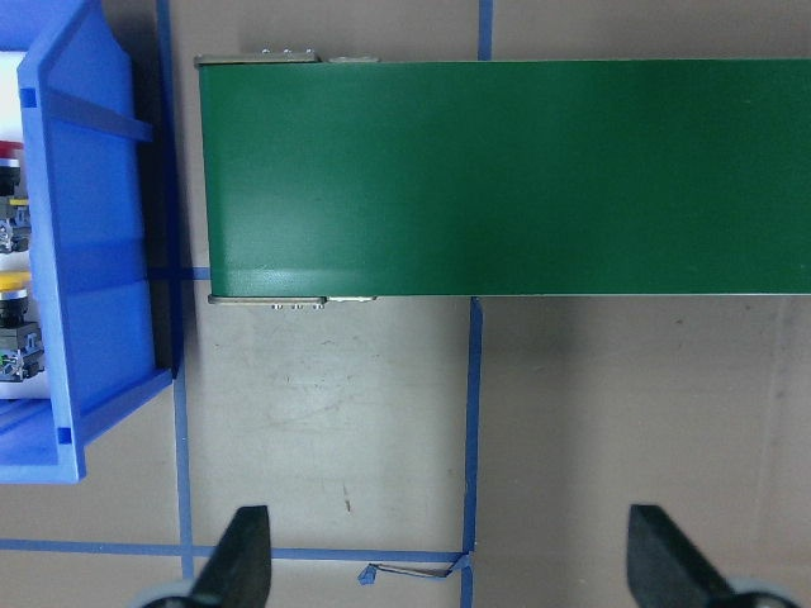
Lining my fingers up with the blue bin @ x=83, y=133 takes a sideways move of 9 inches to the left.
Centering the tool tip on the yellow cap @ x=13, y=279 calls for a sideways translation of 12 inches to the left.
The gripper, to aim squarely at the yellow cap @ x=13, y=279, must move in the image up.
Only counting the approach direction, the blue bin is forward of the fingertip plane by 9 inches.
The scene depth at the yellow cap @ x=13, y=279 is 16 inches.
